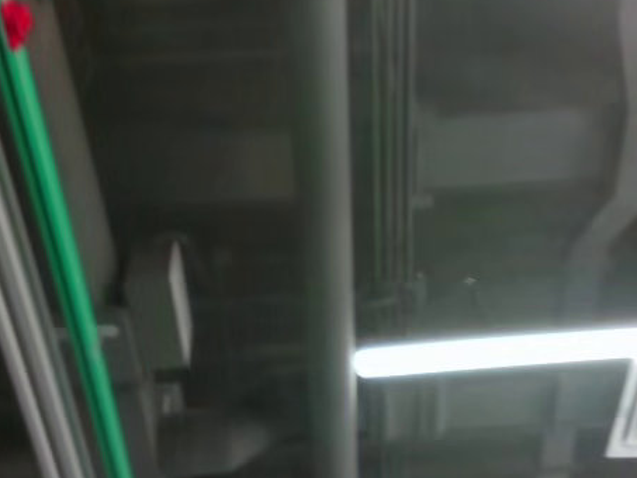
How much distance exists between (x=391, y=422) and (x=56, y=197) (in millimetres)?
1464

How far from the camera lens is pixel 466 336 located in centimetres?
284.9

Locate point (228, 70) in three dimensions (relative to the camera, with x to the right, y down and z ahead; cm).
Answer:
(-25.7, -48.1, 246.6)

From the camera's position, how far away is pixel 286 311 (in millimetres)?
2910

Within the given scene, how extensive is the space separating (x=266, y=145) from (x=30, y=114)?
831 millimetres

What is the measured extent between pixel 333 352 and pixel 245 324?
43.9 cm

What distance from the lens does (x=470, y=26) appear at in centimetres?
238.6

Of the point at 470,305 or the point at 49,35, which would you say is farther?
the point at 470,305

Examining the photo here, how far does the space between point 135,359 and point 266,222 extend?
595 millimetres

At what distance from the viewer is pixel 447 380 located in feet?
9.463

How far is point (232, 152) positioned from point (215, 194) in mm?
149

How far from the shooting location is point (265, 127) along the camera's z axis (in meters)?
2.554

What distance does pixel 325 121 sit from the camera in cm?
221.0

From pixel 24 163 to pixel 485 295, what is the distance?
1.574m

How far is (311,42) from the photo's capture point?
210.6 cm

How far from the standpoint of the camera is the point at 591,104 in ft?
8.347

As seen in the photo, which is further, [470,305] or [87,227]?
[470,305]

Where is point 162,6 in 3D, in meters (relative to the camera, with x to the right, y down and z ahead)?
(-0.426, -0.635, 2.368)

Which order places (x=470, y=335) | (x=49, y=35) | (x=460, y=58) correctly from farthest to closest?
(x=470, y=335), (x=460, y=58), (x=49, y=35)

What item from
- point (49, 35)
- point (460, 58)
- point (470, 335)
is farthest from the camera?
point (470, 335)

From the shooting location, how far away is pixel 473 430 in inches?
119.93

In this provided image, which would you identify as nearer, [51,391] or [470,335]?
[51,391]

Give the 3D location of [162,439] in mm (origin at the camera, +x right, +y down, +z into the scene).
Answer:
(-506, 652, 2765)
